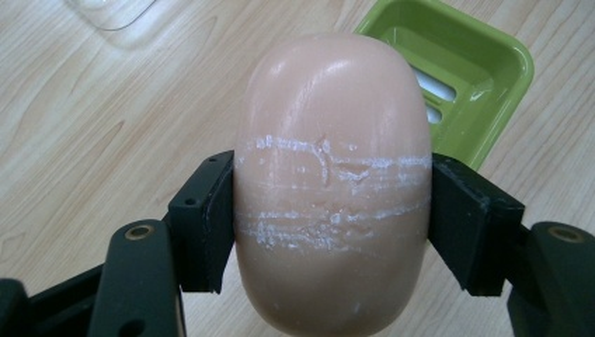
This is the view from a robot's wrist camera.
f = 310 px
Measured from the camera, the surface at column 208, row 318 sits behind the soap bar at column 334, row 190 by 10.4 cm.
Seen from the camera, of the surface at column 472, row 142 and the surface at column 132, row 190 the further one is the surface at column 132, row 190.
Subtracting the depth of the surface at column 310, row 70 from that of the surface at column 449, row 56 gives 10.7 cm.
In this image, the depth of the surface at column 567, row 245 is roughly 6.0 cm.
The estimated depth of the surface at column 333, row 169 from the camera is 6.9 cm.
